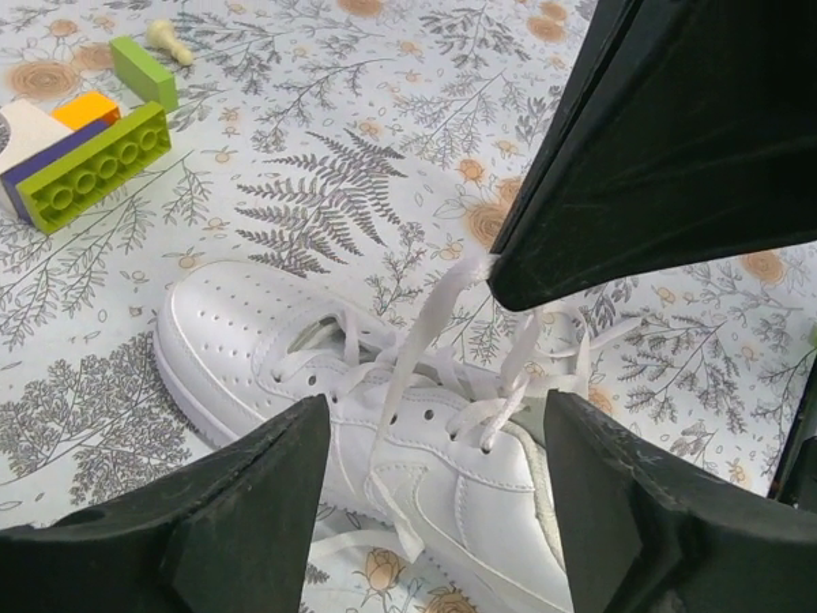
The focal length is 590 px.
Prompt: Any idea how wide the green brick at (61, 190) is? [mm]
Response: 32 mm

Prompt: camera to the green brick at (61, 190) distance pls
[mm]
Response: 314 mm

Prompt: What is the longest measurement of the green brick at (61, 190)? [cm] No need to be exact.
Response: 10 cm

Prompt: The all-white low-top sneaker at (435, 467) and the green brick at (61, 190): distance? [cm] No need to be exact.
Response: 26 cm

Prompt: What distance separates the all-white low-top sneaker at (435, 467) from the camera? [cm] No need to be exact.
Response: 21 cm

